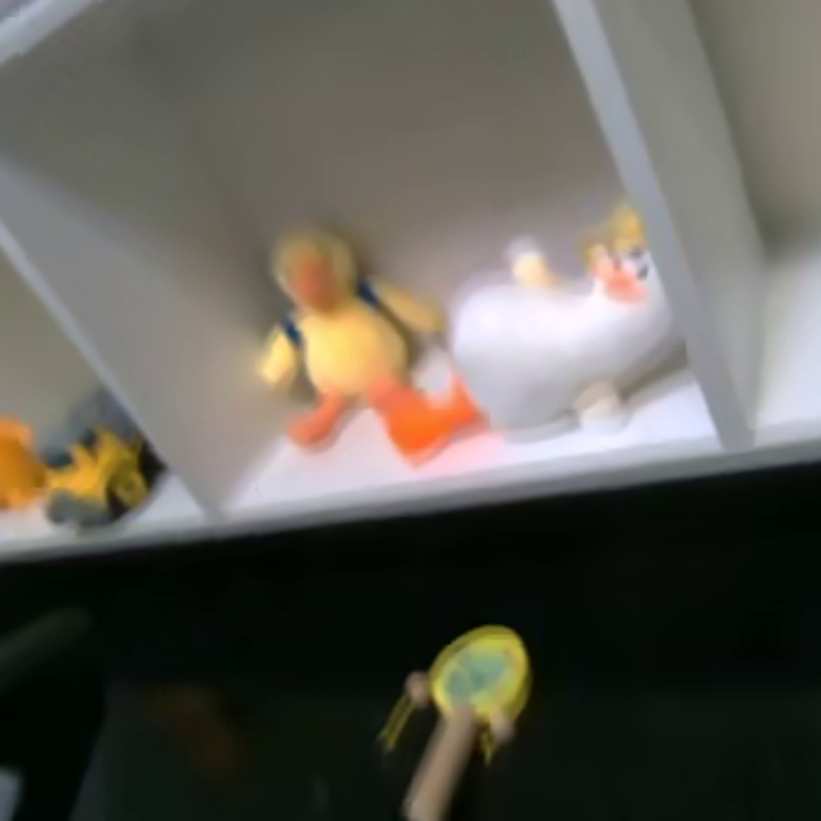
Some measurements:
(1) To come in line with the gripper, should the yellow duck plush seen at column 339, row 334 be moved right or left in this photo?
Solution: right
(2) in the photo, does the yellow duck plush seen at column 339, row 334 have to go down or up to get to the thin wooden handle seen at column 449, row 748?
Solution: down
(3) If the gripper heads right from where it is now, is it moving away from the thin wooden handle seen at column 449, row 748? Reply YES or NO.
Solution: YES
